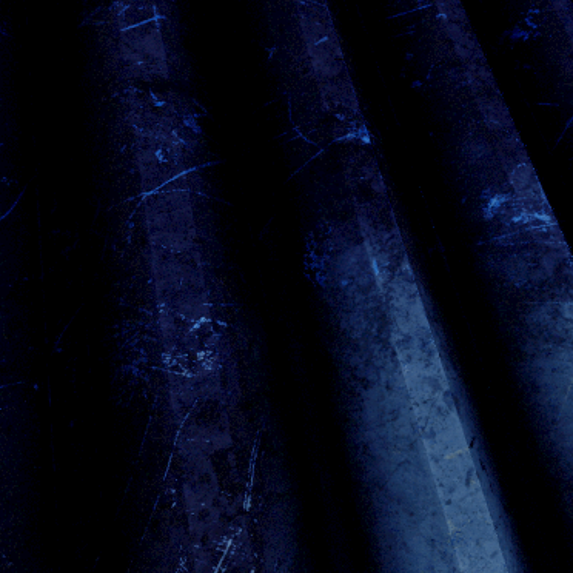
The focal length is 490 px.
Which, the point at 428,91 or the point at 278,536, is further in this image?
the point at 428,91

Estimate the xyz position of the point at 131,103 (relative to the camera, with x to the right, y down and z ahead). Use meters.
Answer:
(-0.38, -0.45, 1.17)

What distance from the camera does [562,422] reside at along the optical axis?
128 centimetres

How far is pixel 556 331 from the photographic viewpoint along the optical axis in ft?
4.25

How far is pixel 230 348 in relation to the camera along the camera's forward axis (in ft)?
3.65

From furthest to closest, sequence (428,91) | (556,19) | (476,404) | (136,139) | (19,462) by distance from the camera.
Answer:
(556,19) → (428,91) → (476,404) → (136,139) → (19,462)

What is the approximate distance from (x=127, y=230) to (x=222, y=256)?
22 centimetres

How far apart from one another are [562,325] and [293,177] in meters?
0.81

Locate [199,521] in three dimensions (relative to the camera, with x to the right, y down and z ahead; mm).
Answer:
(-157, 420, 998)

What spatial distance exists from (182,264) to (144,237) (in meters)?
0.11

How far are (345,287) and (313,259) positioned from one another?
0.12 m

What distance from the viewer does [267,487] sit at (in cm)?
109

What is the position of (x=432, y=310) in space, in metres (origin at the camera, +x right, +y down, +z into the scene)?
(0.37, 0.05, 1.25)

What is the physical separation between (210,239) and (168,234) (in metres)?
0.10

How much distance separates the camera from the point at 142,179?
1129 millimetres

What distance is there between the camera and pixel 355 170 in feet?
4.12

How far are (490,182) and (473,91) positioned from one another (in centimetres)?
30

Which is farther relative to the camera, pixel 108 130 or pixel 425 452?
pixel 108 130

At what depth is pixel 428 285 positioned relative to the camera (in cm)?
130

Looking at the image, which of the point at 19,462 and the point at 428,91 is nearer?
the point at 19,462

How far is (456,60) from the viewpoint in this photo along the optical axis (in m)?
1.45

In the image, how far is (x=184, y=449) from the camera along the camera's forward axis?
1.02 m

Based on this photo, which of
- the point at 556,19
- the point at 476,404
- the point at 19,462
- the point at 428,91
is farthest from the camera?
the point at 556,19
